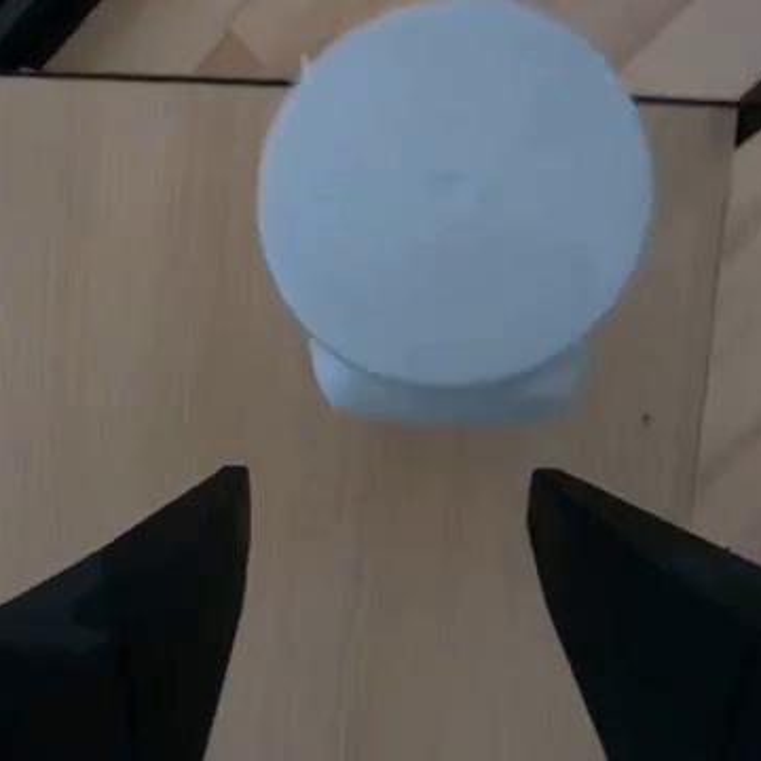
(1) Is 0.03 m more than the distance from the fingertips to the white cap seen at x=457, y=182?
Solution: nope
